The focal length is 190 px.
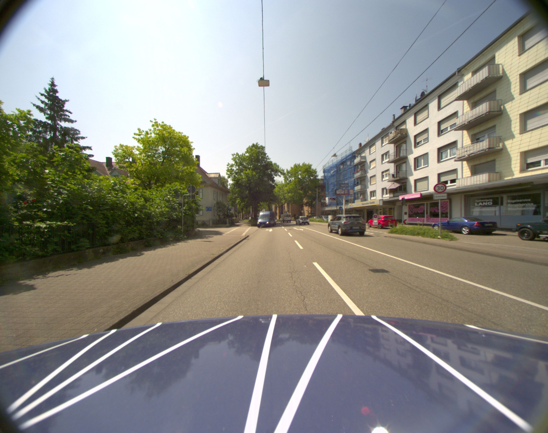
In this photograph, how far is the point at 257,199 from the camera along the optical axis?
39.8m

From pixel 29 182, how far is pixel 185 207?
8.05 m

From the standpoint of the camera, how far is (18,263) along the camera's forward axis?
5.19 metres

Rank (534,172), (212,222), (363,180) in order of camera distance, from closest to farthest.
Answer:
1. (534,172)
2. (212,222)
3. (363,180)

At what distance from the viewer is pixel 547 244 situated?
10.1 m

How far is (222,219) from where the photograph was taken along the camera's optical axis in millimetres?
32968

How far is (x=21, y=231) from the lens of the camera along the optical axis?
16.4ft

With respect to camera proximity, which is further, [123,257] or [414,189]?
[414,189]

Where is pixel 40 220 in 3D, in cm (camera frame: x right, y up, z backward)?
(-701, -6, -576)

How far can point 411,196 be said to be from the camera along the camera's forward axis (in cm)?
2257

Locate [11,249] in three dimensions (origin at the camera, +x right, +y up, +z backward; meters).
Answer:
(-6.59, -0.76, -4.81)

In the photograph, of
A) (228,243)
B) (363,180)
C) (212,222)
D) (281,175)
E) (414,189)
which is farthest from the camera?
(363,180)

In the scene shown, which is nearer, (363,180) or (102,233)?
(102,233)

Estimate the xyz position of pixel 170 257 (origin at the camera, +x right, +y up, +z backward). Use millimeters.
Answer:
(-4305, -1602, -7957)

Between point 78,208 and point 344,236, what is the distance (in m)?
14.0

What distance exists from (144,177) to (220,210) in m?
13.3

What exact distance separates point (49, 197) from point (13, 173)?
1.11m

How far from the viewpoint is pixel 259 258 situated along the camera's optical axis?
316 inches

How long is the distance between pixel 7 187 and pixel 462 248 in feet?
51.9

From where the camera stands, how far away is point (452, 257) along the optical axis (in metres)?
7.50

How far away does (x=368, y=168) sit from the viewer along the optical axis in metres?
36.9

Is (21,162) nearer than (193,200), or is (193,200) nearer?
(21,162)

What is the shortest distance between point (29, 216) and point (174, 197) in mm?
9333
